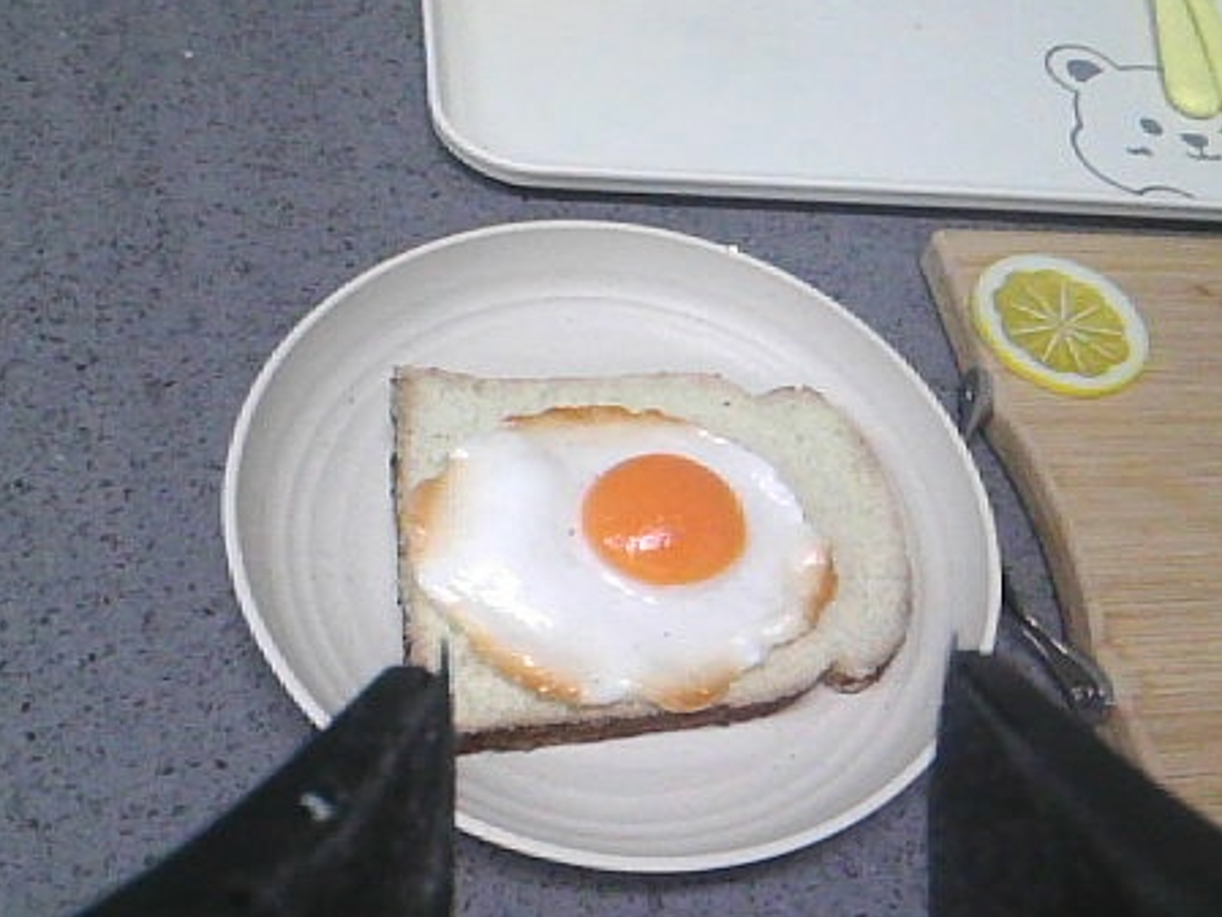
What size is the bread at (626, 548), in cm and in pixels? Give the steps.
True size ≈ 13.4 cm
Edge pixels: (397, 561), (902, 534)
Size in the image = √((902 − 397)² + (561 − 534)²) = 506 px
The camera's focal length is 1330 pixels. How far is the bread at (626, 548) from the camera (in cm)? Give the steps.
Depth = focal length × true size / size in the image = 1330 × 13.4 / 506 = 35.2 cm
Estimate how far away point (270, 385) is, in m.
0.339
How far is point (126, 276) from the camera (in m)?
0.385
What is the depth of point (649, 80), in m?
0.491
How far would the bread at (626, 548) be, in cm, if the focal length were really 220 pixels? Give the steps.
Depth = focal length × true size / size in the image = 220 × 13.4 / 506 = 5.8 cm
